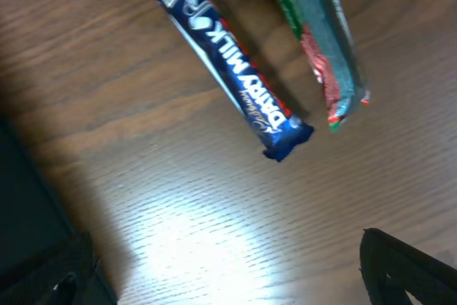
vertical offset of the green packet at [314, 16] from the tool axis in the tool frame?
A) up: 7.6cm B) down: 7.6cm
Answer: A)
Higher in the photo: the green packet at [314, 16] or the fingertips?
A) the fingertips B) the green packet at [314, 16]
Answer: B)
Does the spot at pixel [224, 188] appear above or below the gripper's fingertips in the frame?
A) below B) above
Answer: B)
